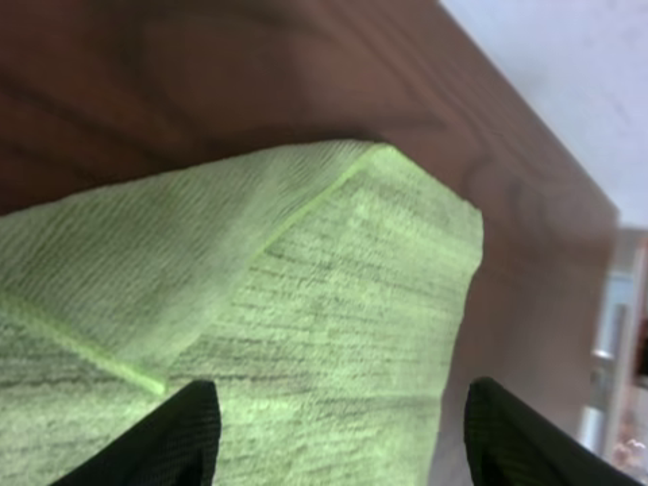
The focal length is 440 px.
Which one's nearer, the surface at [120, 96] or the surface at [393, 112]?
The surface at [120, 96] is closer to the camera.
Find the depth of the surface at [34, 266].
130 millimeters from the camera.
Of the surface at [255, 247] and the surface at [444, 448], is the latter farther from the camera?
Yep
